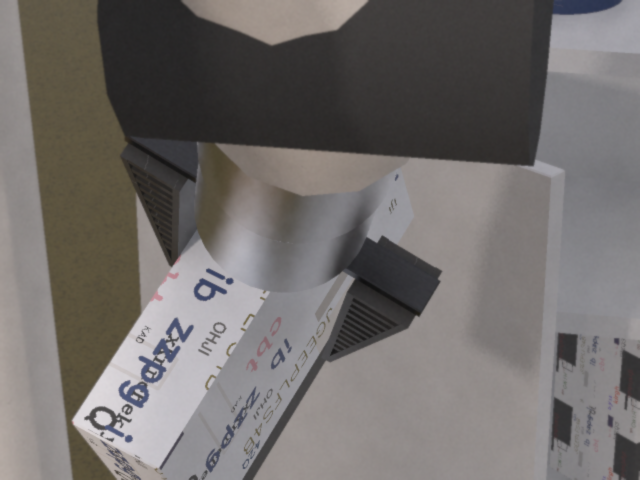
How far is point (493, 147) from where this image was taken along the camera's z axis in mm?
446

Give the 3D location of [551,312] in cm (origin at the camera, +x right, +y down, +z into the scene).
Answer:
(14.4, 4.5, 122.3)

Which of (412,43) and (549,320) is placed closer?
(412,43)

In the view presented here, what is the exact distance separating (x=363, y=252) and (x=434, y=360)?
2.171 ft

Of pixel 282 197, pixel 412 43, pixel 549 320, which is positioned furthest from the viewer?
pixel 549 320

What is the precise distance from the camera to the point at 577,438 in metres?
1.61

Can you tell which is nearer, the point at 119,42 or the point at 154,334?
the point at 119,42

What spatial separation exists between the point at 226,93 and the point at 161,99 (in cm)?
1.6

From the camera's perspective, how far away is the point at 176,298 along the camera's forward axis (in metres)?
0.73

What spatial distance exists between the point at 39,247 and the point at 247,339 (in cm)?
37.2

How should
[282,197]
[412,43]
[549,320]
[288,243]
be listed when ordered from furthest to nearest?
1. [549,320]
2. [288,243]
3. [282,197]
4. [412,43]

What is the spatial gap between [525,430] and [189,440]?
0.58 m

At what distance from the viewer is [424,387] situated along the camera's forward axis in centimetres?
131.4

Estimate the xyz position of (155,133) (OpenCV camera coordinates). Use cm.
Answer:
(-3.9, -2.5, 46.4)

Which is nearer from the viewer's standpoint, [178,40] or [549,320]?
[178,40]

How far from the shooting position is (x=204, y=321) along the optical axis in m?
0.72

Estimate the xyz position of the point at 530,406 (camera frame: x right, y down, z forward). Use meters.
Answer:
(0.134, 0.106, 1.250)

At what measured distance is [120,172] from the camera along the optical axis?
3.72 m

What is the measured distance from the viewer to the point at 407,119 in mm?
440

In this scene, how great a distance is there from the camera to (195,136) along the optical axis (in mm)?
462

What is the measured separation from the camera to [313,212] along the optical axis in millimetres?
552
